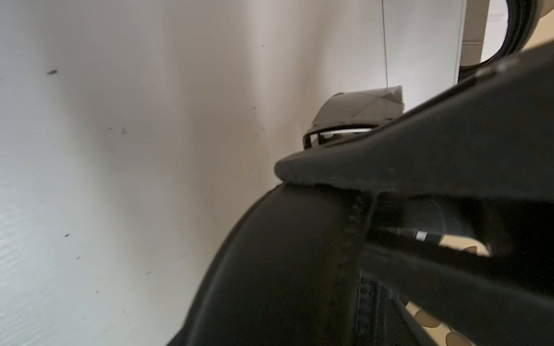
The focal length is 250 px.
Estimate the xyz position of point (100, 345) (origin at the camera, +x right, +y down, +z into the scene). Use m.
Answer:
(-0.118, 0.108, 0.178)

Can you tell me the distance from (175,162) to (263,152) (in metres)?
0.08

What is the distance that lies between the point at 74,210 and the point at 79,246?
0.02 meters

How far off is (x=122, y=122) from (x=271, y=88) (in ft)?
0.37

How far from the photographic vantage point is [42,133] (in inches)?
5.17

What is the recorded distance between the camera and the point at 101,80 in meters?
0.14

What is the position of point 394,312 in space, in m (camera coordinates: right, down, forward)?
(0.041, 0.045, 0.084)

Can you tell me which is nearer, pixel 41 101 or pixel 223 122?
pixel 41 101

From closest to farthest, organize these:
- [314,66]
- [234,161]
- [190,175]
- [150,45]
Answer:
[150,45]
[190,175]
[234,161]
[314,66]

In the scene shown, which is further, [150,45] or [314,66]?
[314,66]

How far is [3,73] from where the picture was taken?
118 millimetres

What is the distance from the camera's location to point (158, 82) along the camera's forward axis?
158 mm

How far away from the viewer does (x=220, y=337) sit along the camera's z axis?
0.181ft

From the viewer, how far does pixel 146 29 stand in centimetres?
14.7

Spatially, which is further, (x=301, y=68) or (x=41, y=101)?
(x=301, y=68)

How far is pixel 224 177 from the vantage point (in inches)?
8.16

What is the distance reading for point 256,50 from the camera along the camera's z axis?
195 millimetres

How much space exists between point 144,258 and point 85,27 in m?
0.13

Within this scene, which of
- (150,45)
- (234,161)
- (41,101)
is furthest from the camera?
(234,161)

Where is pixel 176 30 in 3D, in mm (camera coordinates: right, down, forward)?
(-60, -80, 156)

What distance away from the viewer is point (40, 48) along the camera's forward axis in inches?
4.85

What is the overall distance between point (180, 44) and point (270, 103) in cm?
8.1

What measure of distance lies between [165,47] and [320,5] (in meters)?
0.15
